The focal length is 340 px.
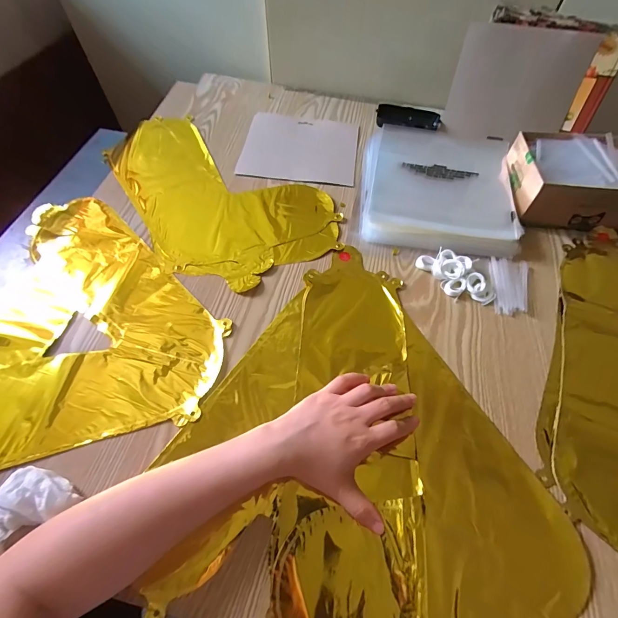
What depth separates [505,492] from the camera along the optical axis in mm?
321

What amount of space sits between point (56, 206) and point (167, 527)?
1.728 feet

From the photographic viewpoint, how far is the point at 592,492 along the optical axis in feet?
1.046

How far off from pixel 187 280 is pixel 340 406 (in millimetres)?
260

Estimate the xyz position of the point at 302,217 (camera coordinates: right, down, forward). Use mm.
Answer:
(-10, -136, 505)

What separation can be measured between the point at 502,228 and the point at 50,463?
598 millimetres

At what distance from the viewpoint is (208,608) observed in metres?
0.276

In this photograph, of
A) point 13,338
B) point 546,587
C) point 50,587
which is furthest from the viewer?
point 13,338

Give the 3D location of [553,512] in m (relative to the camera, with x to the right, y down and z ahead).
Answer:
(0.225, 0.187, 0.312)

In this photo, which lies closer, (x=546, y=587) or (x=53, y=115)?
(x=546, y=587)

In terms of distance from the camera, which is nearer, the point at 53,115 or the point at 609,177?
the point at 609,177

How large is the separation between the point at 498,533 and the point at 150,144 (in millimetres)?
740

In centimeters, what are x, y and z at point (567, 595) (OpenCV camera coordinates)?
(21.5, 23.8, 28.2)

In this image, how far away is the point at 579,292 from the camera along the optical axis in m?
0.449

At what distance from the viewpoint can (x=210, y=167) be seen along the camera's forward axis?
571mm

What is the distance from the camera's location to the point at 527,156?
1.583 ft

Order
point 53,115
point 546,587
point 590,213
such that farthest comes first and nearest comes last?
1. point 53,115
2. point 590,213
3. point 546,587

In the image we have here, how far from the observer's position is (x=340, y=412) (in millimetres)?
331

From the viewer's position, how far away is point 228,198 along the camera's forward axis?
0.533m

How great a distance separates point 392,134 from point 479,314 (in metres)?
0.338

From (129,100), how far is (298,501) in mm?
1155

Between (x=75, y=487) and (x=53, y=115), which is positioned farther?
(x=53, y=115)

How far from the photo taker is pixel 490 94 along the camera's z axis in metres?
0.578
